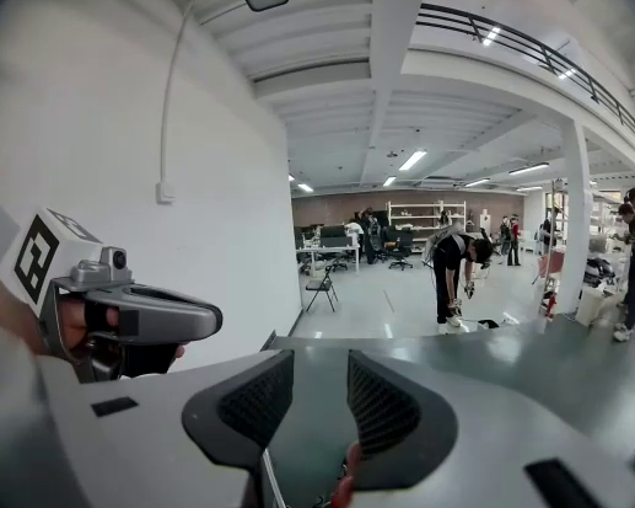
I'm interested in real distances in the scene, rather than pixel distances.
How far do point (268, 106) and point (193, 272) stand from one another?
2.068 meters

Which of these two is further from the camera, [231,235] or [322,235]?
[322,235]

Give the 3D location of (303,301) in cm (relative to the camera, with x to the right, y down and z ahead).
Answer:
(-25.1, 87.6, 332.8)

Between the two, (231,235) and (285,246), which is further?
(285,246)

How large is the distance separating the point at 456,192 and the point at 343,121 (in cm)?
425.1

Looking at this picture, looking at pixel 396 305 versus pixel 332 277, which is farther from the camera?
pixel 332 277

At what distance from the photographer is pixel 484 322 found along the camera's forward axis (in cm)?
158.4

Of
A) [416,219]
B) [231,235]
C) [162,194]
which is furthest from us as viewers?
[416,219]

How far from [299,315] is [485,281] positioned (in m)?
4.162

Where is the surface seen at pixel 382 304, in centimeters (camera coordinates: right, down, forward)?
(110.8, 85.6, 298.7)

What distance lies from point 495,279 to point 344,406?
15.113 feet

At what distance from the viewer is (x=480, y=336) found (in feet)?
4.418

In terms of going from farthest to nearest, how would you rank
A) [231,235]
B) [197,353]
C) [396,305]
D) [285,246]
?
[396,305], [285,246], [231,235], [197,353]

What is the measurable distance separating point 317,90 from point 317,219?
11.713ft

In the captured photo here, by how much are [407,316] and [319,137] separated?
10.548 feet

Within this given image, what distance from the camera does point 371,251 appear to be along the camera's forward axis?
5.366 meters

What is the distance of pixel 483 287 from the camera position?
9.915 ft

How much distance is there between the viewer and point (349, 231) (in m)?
4.794

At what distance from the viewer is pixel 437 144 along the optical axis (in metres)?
2.946

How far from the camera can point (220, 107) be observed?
107.7cm

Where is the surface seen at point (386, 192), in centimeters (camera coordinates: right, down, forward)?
(184.8, -167.9, 474.1)

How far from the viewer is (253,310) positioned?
1502 mm

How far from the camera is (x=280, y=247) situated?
7.240 feet
